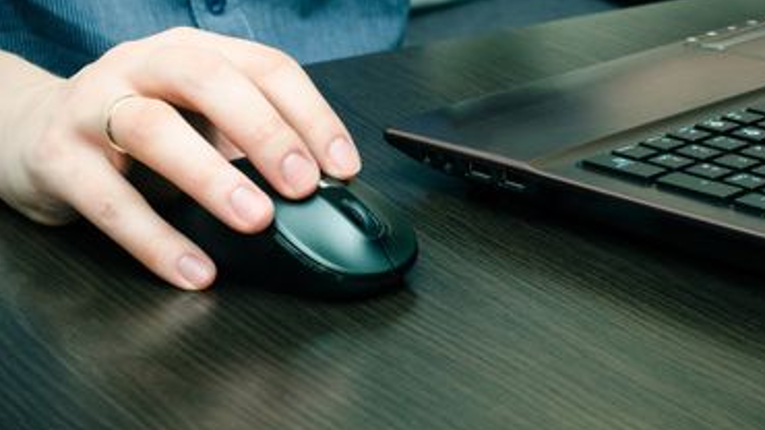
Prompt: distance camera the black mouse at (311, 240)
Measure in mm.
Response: 850 mm

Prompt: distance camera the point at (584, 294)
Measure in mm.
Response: 858 mm

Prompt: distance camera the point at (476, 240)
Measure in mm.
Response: 913 mm

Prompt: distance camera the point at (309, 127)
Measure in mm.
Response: 895 mm

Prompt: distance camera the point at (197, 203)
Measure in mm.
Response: 881 mm

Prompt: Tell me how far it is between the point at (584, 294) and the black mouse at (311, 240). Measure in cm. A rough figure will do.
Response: 11 cm

